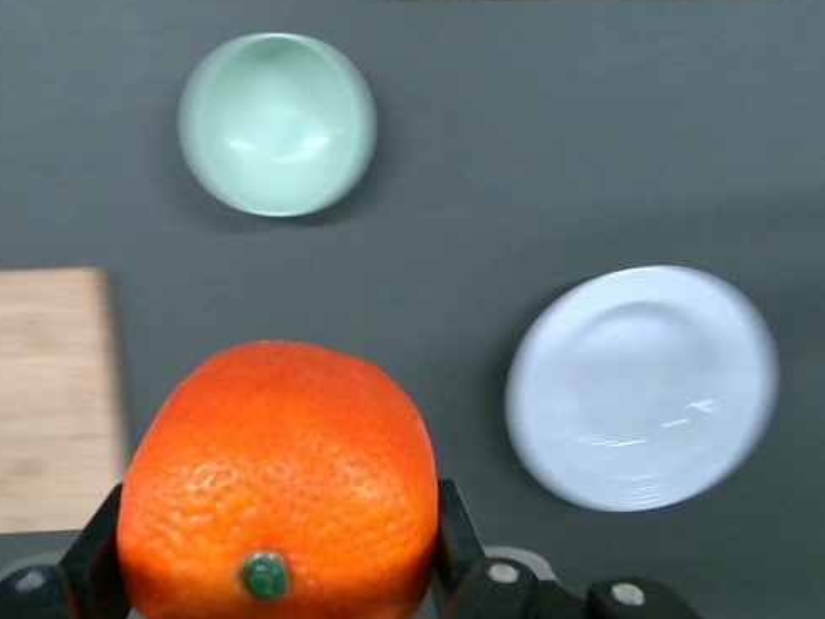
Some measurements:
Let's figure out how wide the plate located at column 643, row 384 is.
9.2 in
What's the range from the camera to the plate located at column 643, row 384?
22.6 in
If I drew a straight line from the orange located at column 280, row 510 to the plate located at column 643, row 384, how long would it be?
21.4 in
